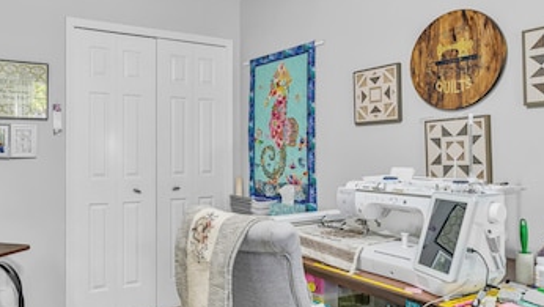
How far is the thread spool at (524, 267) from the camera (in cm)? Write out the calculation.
Edges: (526, 252), (526, 285)
Physical size: about 11.7 cm
Size in the image = 285 - 252 = 33 px
Focal length: about 470 px
Distance from the camera = focal length * physical size / size in the image = 470 * 11.7 / 33 = 166.6 cm
